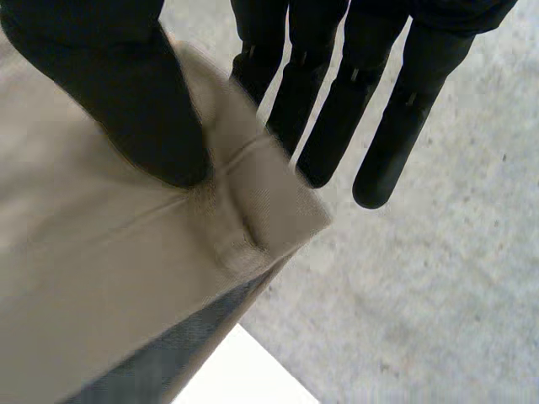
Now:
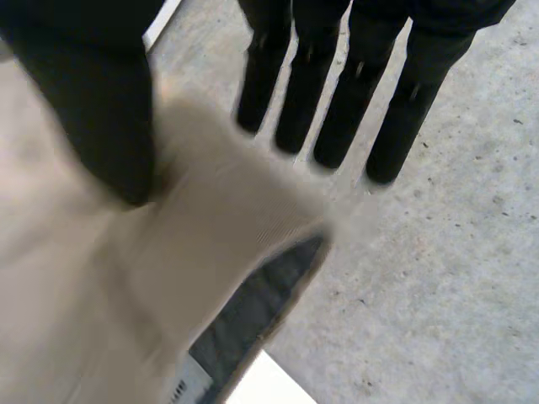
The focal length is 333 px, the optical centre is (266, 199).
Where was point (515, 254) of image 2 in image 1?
[410, 174]
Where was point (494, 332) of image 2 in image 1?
[382, 242]
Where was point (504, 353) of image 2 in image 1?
[387, 260]
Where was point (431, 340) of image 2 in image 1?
[328, 250]
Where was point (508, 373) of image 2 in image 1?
[387, 276]
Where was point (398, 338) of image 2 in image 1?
[300, 248]
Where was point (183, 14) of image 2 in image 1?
out of view
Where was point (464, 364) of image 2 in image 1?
[353, 270]
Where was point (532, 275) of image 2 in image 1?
[420, 193]
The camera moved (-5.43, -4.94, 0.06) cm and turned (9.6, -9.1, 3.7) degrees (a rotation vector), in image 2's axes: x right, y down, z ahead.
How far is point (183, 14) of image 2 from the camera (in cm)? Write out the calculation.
Match in image 1: out of view, so can't triangulate
Depth by eye: about 78.1 cm
